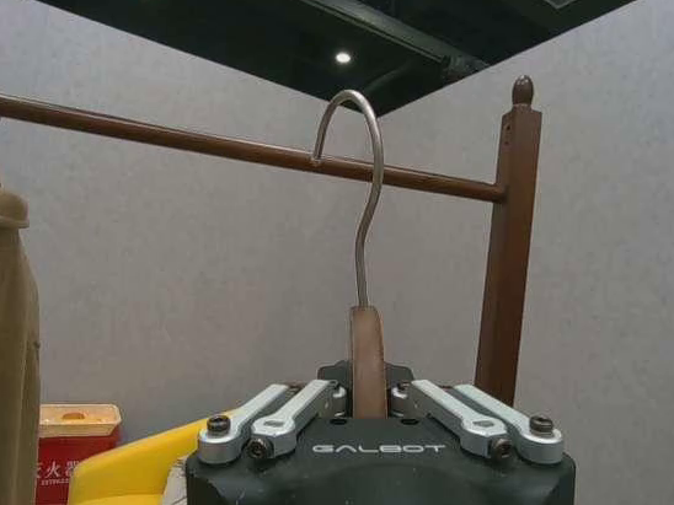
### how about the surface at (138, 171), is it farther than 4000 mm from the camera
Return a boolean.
False

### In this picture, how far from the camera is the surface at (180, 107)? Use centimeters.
208.9 cm

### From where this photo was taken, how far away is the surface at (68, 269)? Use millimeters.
1901 mm

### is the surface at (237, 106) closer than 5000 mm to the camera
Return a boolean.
True

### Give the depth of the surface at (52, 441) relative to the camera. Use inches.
66.7 in

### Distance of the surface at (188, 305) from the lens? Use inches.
82.8 in

